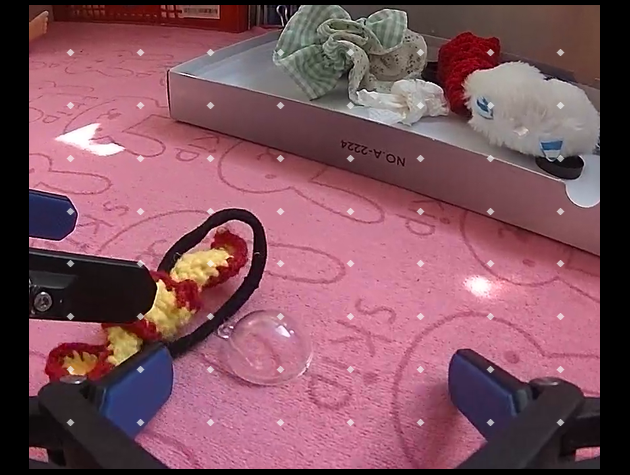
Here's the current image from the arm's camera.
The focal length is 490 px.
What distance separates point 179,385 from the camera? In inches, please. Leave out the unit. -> 6.1
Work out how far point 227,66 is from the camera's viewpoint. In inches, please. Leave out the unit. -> 13.9
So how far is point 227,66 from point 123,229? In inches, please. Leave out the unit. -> 7.2
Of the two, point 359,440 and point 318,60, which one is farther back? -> point 318,60
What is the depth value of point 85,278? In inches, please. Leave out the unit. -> 4.7
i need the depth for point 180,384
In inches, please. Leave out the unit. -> 6.1
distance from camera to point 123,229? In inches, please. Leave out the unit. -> 8.8
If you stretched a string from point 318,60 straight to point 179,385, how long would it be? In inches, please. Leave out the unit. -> 10.6
